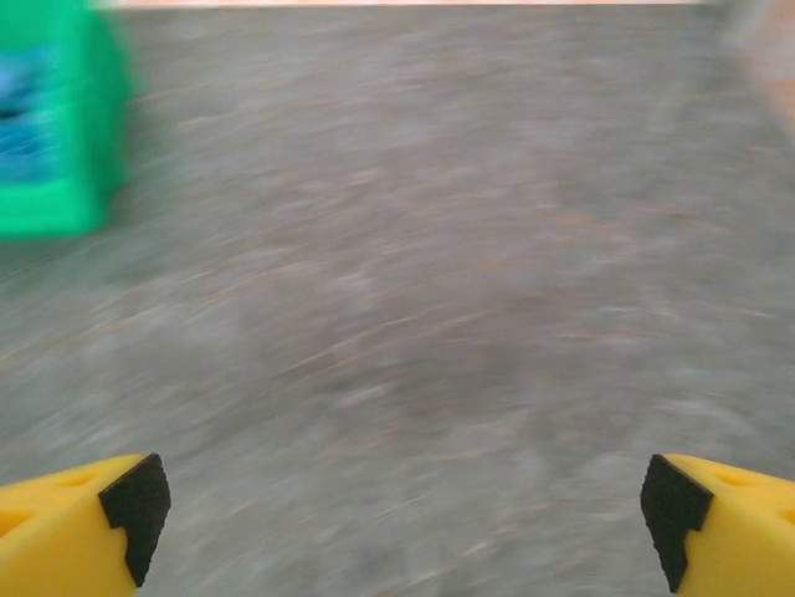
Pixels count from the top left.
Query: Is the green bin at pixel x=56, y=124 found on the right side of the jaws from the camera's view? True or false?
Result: False.
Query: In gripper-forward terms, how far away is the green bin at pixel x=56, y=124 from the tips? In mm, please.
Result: 195 mm.
